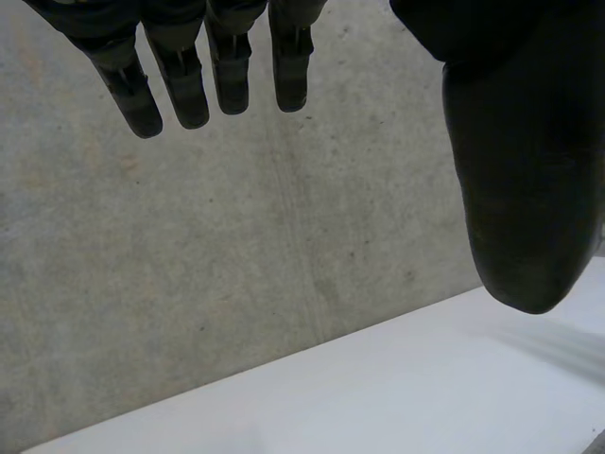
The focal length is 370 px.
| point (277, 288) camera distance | 694 millimeters |
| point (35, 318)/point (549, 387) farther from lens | point (35, 318) |
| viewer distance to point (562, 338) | 578 millimeters |
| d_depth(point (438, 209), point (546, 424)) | 356 millimeters |
